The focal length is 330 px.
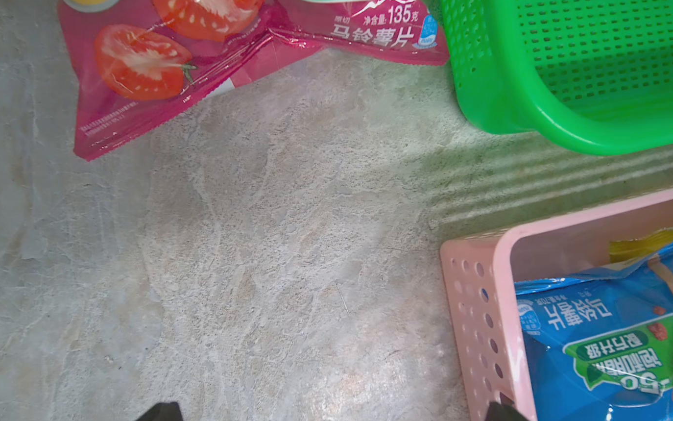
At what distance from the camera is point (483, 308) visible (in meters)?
0.194

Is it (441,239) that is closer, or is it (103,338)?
(103,338)

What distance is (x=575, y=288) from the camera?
0.209 metres

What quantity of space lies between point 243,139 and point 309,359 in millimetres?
149

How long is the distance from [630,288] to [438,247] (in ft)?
0.386

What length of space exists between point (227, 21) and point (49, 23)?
0.143 metres

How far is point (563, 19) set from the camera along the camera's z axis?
0.918 ft

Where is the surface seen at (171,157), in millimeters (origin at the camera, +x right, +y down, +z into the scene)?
(-108, -32, 216)

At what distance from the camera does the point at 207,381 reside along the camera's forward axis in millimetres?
212

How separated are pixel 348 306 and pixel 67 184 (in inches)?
7.67

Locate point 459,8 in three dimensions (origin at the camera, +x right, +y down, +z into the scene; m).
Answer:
(0.079, -0.122, 0.219)

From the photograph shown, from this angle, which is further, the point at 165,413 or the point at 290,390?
the point at 290,390

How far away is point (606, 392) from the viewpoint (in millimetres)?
181

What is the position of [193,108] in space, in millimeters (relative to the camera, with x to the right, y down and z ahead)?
(-95, -62, 221)

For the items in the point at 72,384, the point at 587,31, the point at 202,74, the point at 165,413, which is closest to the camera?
the point at 165,413

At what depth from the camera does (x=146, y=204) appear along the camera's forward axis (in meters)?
0.212

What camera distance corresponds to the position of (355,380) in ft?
0.756

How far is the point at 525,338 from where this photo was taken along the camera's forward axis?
0.641ft

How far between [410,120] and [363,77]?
46 millimetres

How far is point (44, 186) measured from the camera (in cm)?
20.2

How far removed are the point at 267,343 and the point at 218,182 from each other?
4.24 inches

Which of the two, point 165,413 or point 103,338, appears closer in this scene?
point 165,413

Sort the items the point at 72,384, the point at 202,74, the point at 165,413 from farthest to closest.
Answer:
the point at 72,384 > the point at 202,74 > the point at 165,413
